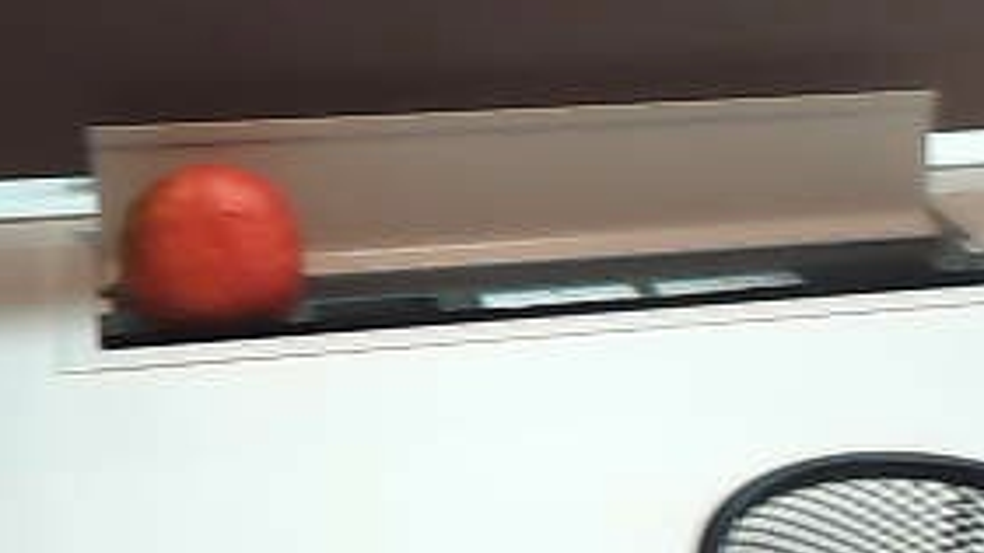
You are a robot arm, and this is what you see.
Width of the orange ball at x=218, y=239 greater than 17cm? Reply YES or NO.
NO

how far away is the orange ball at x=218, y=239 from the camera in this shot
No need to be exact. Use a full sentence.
The picture puts the orange ball at x=218, y=239 at a depth of 59cm.

